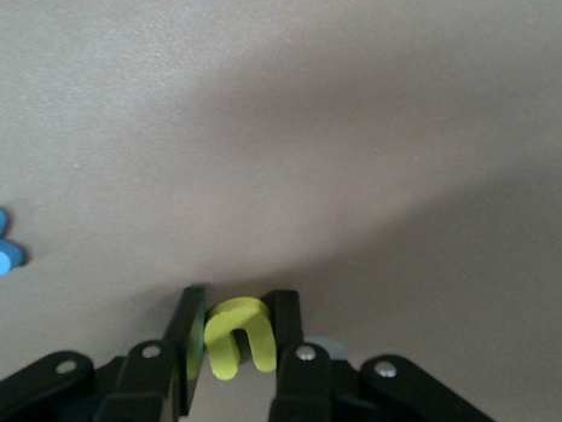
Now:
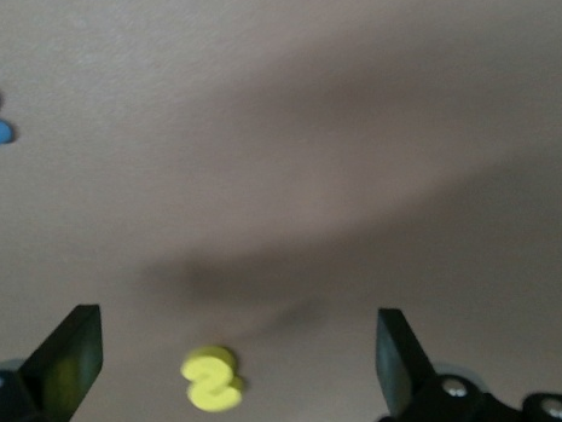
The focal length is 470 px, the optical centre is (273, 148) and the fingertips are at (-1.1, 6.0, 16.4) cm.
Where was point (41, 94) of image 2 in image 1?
[54, 210]
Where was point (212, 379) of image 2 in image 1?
out of view
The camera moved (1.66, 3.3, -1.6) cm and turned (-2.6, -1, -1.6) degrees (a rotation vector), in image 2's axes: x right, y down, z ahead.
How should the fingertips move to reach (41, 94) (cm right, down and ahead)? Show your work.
Match in image 1: (54, 210)
Lens distortion: small
With the camera's turn undone = (54, 210) rotated by (2.6, 1, 1.6) degrees = (64, 182)
Parallax in y = 182 - 94 = 88 px
Pixels from centre = 182 - 148 = 34 px
Depth = (focal length * move down - pixels from centre * move ahead) / parallax = (470 * 3.3 - 34 * (-1.6)) / 88 = (1551 - (-54.4)) / 88 = 1605.4 / 88 = 18.2 cm
Right of the camera = (x - centre x) * depth / focal length = (41 - 273) * 18.2 / 470 = -9.0 cm
Down from the camera = (y - centre y) * depth / focal length = (94 - 148) * 18.2 / 470 = -2.1 cm
From the fingertips = (right, down, depth) - fingertips = (-9.0, -2.1, 18.2) - (-1.1, 6.0, 16.4) = (-7.9, -8.1, 1.8) cm
Would closing now pinch that exact spot? no
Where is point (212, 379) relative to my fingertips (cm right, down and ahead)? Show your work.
Match in image 1: out of view, so can't triangulate
Depth by eye ≈ 18.2 cm
Right of the camera = (x - centre x) * depth / focal length = (212 - 273) * 18.2 / 470 = -2.4 cm
Down from the camera = (y - centre y) * depth / focal length = (379 - 148) * 18.2 / 470 = 8.9 cm
From the fingertips = (right, down, depth) - fingertips = (-2.4, 8.9, 18.2) - (-1.1, 6.0, 16.4) = (-1.3, 2.9, 1.8) cm
Would closing now pinch that exact spot? no
